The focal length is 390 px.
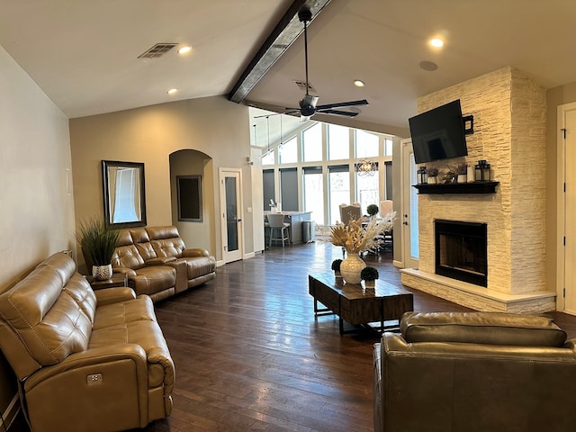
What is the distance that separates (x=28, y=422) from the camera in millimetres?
2213

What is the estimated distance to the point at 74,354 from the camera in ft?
7.61

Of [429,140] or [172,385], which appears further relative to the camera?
[429,140]

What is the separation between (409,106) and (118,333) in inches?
208

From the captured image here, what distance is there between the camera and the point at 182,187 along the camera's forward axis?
28.4 ft

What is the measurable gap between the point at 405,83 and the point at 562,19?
84.3 inches

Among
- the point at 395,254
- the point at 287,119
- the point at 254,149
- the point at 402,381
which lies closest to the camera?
the point at 402,381

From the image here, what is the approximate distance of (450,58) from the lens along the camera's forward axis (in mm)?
4477

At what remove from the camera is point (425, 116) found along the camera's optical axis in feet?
17.2

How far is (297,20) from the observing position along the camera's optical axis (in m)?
4.47

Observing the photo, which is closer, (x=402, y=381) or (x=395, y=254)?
(x=402, y=381)

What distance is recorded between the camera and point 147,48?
155 inches

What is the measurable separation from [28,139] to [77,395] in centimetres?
238

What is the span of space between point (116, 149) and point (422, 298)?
5.19 m

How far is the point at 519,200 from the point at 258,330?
10.7ft

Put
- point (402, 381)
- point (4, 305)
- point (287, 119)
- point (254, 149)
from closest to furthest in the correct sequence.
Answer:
point (402, 381) < point (4, 305) < point (254, 149) < point (287, 119)

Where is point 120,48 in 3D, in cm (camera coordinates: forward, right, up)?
(364, -155, 155)

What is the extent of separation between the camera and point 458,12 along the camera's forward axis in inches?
144

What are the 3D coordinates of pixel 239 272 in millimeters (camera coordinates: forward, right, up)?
(7484, -915, -1069)

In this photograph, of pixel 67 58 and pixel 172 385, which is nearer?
pixel 172 385

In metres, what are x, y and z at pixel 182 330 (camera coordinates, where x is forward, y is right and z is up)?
(4.33, -1.16, -1.26)

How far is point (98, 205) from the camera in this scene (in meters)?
6.13

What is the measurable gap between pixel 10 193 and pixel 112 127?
371 centimetres
